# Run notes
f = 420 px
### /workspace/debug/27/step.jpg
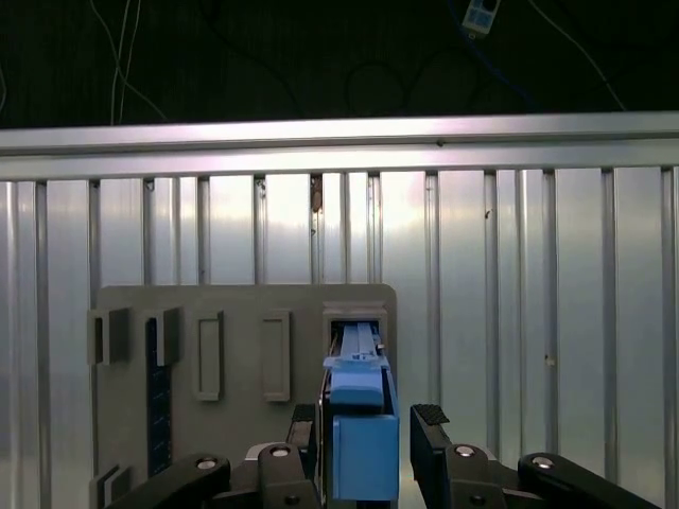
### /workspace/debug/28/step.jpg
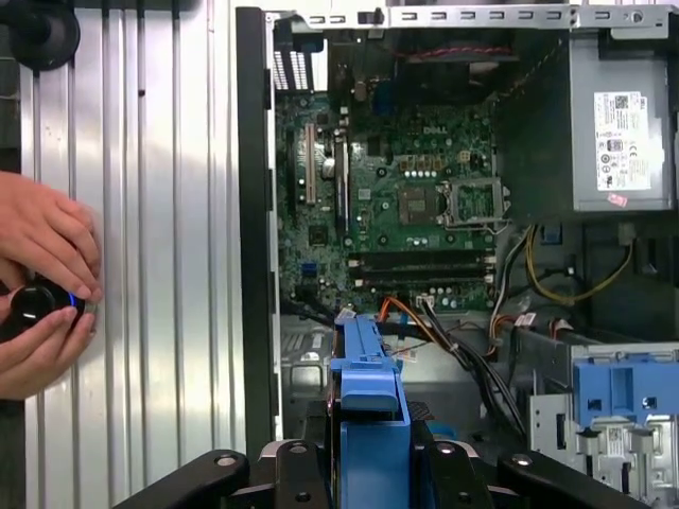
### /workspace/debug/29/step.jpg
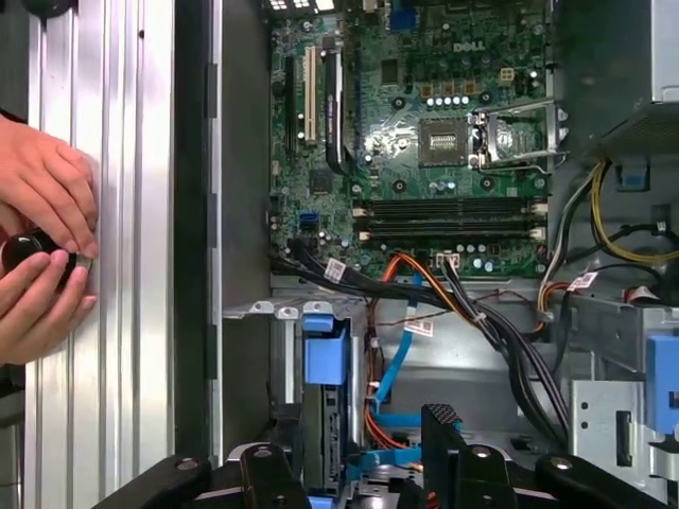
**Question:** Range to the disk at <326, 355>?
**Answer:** around 9.6 in

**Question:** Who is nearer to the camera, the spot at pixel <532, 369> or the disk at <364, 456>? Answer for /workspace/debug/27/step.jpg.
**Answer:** the disk at <364, 456>

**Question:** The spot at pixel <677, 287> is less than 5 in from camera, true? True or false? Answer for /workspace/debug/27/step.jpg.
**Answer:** false

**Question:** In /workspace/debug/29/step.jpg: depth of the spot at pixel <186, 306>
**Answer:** around 9.5 in

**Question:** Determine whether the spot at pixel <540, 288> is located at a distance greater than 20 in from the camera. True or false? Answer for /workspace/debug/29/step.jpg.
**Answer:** false

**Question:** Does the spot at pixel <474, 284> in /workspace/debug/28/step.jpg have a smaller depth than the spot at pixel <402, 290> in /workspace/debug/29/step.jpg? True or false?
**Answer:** false

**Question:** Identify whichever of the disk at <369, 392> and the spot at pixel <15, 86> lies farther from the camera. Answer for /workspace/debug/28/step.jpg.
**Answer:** the spot at pixel <15, 86>

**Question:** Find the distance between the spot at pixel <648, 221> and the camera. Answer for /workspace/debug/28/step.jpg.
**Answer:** around 14.1 in

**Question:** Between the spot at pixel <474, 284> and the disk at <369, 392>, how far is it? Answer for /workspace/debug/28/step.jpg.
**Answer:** around 14.6 in

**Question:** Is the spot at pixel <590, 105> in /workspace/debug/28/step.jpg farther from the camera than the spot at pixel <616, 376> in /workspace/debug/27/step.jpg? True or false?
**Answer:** true

